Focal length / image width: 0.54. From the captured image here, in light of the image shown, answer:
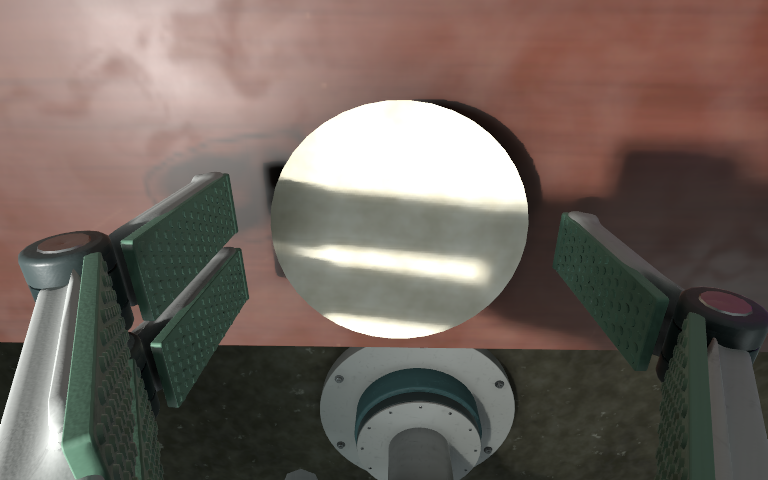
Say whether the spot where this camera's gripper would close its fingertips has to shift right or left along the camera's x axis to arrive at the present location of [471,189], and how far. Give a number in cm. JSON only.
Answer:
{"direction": "right", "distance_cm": 3.3}

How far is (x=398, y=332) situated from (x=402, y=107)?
110 mm

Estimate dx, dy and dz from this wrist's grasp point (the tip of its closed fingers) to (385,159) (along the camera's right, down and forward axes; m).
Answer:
(-0.005, -0.038, 0.004)

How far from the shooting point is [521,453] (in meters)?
1.33

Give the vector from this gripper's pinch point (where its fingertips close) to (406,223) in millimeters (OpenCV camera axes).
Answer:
(5, -12, 18)

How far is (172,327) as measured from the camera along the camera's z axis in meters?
0.13

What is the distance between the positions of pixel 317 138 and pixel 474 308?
0.359 ft

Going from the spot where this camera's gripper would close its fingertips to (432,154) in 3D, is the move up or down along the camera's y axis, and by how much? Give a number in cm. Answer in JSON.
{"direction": "up", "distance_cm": 4.0}

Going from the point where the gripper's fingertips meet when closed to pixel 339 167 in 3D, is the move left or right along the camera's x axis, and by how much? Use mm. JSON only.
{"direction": "left", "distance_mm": 25}

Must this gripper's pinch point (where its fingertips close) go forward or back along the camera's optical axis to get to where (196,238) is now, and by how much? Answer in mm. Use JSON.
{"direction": "back", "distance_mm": 30}

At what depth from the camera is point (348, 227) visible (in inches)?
7.62

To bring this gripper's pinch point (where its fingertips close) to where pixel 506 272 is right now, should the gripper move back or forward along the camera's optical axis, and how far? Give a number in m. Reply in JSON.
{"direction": "forward", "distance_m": 0.023}

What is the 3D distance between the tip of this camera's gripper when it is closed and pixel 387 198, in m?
0.03

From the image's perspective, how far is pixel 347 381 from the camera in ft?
3.83

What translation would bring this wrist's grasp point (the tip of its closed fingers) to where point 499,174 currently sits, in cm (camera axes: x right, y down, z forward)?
(4.4, -3.2, 0.4)

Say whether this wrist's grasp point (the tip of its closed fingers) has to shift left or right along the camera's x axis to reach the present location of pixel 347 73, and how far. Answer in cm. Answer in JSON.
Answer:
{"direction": "left", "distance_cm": 2.2}

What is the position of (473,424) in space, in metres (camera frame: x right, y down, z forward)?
(0.228, 0.471, 1.076)

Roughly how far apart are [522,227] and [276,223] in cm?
11.1

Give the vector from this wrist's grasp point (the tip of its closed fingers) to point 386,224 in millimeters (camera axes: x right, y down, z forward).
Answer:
(-4, -11, 18)

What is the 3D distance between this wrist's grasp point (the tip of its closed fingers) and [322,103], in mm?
76
